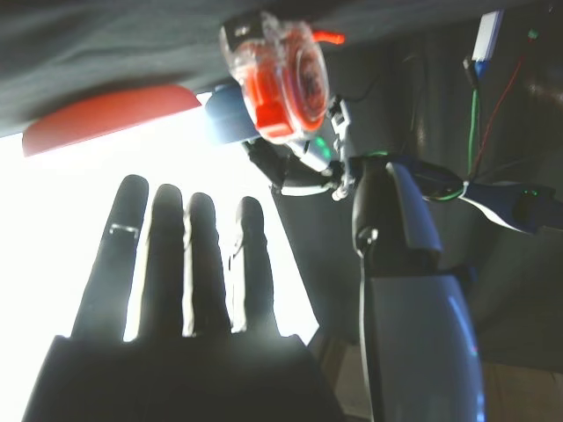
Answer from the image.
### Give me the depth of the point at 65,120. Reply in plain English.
The point at 65,120 sits 15.2cm from the camera.

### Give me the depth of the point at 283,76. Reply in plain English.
The point at 283,76 sits 11.2cm from the camera.

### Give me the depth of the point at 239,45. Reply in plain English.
The point at 239,45 sits 10.4cm from the camera.

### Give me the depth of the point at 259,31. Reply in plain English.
The point at 259,31 sits 10.1cm from the camera.

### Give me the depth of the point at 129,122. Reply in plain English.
The point at 129,122 sits 15.4cm from the camera.

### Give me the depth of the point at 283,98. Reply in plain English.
The point at 283,98 sits 11.5cm from the camera.

